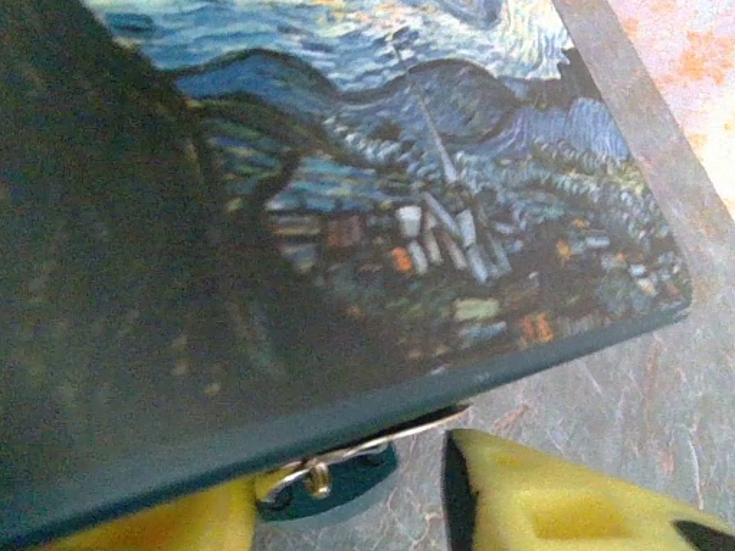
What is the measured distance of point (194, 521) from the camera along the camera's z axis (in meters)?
0.064

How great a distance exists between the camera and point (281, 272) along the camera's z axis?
0.057 metres

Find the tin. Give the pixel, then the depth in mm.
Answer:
(320, 164), 65 mm

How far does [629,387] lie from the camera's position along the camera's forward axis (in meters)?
0.252

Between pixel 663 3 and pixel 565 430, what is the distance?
568 mm

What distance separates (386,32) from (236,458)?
0.061m

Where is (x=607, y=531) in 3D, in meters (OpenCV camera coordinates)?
(0.028, 0.030, 0.069)

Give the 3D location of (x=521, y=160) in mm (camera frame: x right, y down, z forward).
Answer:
(24, -18, 89)

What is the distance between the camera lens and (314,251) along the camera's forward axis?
0.060 m

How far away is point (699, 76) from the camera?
585 mm

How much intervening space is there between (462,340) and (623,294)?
38mm

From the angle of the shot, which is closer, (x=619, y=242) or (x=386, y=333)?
(x=386, y=333)

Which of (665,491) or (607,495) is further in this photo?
(665,491)

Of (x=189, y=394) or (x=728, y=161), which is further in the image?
(x=728, y=161)

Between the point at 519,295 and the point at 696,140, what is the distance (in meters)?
0.632

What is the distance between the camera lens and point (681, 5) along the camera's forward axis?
1.908ft

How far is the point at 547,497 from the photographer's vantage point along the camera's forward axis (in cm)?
7.1

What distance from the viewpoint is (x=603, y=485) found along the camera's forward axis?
0.074 metres

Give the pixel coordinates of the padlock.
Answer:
[327,488]
